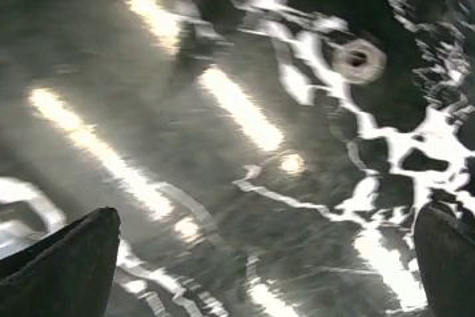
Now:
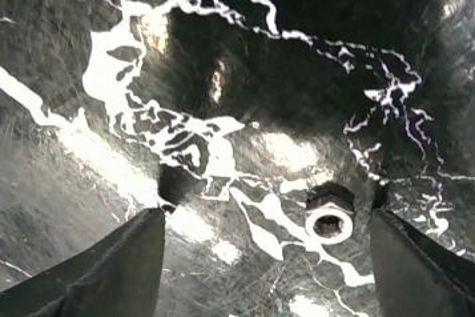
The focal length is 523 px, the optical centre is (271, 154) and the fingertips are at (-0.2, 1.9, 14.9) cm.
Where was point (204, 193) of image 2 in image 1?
[242, 26]
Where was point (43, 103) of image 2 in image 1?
out of view
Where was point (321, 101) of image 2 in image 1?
out of view
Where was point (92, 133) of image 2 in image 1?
out of view
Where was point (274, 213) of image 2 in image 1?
[305, 52]
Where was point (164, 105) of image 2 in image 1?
out of view
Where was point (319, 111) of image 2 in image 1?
out of view
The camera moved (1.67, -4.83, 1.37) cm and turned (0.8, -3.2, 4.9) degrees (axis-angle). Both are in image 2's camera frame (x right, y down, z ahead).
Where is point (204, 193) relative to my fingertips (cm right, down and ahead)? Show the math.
Same point in image 1: (242, 26)
Lens distortion: small
Corrected for the turn = (242, 26) rotated by (-0.8, 3.2, -4.9) degrees = (261, 36)
Shift in y = 36 - 193 = -157 px
Pixels from centre = 36 - 154 = -118 px
Depth = (focal length * move down - pixels from centre * move ahead) / shift = (523 * (-4.83) - (-118) * 1.37) / (-157) = (-2526.09 - (-161.66)) / (-157) = -2364.43 / (-157) = 15.1 cm
Right of the camera = (x - centre x) * depth / focal length = (204 - 271) * 15.1 / 523 = -1.9 cm
Down from the camera = (y - centre y) * depth / focal length = (193 - 154) * 15.1 / 523 = 1.1 cm
Offset = (right, down, depth) - fingertips = (-1.9, 1.1, 15.1) - (-0.2, 1.9, 14.9) = (-1.7, -0.8, 0.2) cm
Between the fingers? maybe
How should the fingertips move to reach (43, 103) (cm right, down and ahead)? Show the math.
Same point in image 1: out of view, so can't triangulate
Depth by eye ~ 13.6 cm
Right of the camera = (x - centre x) * depth / focal length = (43 - 271) * 13.6 / 523 = -5.9 cm
Down from the camera = (y - centre y) * depth / focal length = (103 - 154) * 13.6 / 523 = -1.3 cm
Offset = (right, down, depth) - fingertips = (-5.9, -1.3, 13.6) - (-0.2, 1.9, 14.9) = (-5.7, -3.2, -1.3) cm
Between the fingers? no
